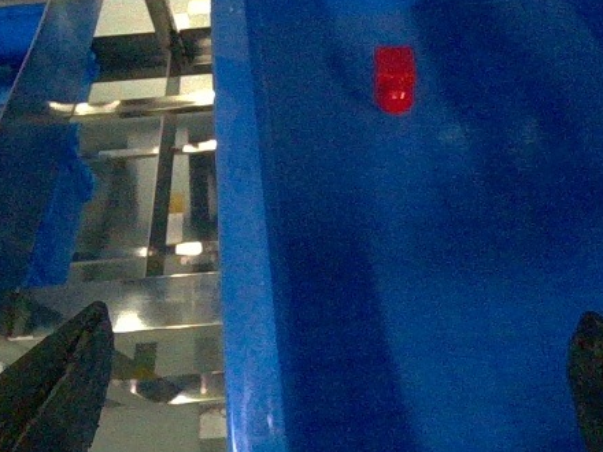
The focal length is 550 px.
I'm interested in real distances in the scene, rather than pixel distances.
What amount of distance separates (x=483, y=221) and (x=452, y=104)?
4.75 inches

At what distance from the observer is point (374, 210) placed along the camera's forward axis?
0.411 m

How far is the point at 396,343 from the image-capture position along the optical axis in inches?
13.86

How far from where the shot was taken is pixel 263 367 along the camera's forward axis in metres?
0.175

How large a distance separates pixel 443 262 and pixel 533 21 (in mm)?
297

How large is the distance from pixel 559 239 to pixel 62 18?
510 mm

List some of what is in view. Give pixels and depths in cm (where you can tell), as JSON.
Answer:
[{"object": "rack", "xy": [47, 133]}, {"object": "crate", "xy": [254, 270], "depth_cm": 19.4}, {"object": "block", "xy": [394, 81], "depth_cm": 44.9}]

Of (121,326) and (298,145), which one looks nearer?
(121,326)

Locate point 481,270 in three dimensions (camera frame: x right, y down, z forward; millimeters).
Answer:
(124, 30, 380)

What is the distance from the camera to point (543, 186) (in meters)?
0.421

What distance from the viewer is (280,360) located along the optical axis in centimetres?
17.8

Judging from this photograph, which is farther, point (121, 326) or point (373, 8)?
point (373, 8)

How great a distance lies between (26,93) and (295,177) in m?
0.242

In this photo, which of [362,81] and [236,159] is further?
[362,81]

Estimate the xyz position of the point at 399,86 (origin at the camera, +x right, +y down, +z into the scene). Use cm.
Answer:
(8.1, -11.6, 45.1)

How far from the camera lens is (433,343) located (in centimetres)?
35.2

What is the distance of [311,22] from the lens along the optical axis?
1.736 ft

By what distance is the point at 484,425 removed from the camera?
32.5 centimetres
